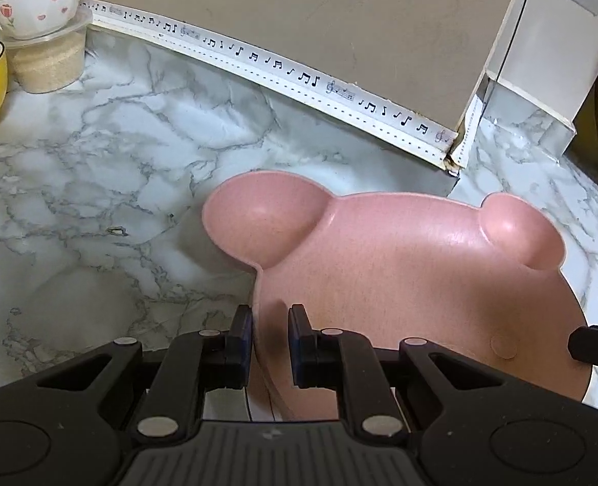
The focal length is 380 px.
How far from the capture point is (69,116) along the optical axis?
300 mm

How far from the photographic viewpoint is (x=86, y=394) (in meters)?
0.063

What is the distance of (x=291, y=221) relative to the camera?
0.206 meters

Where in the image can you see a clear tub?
(46, 57)

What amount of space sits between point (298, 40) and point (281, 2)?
0.033m

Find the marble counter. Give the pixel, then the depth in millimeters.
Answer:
(70, 198), 244 millimeters

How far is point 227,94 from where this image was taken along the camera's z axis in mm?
310

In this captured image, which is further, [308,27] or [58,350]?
[308,27]

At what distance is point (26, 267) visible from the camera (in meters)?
0.204

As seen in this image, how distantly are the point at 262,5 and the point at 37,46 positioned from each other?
230 mm

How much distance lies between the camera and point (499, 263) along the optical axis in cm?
21.8

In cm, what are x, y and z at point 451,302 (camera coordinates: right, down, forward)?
(8.9, 3.5, 21.0)

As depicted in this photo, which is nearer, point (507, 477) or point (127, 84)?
point (507, 477)

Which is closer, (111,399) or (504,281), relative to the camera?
(111,399)

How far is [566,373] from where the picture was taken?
161 millimetres

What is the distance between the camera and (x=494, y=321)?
0.205 metres

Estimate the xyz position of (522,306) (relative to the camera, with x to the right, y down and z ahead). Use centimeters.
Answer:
(13.6, 4.0, 20.3)

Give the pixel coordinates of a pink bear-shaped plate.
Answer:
(402, 269)

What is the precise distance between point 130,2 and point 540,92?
483 mm

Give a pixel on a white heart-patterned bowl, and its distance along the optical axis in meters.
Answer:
(36, 1), 0.228 meters

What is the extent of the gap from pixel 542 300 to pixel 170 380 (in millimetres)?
212
